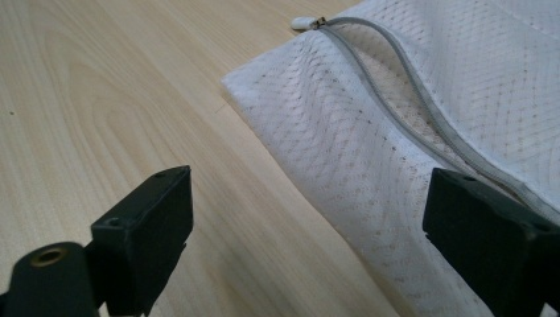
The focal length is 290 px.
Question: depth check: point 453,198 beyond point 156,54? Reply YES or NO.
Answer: NO

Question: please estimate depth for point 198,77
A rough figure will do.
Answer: roughly 7 inches

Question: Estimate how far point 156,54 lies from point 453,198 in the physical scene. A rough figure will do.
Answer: roughly 7 inches

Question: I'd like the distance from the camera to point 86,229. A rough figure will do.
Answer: roughly 5 inches

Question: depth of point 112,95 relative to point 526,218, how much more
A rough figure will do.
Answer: roughly 4 inches

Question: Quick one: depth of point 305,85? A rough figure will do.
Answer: roughly 6 inches

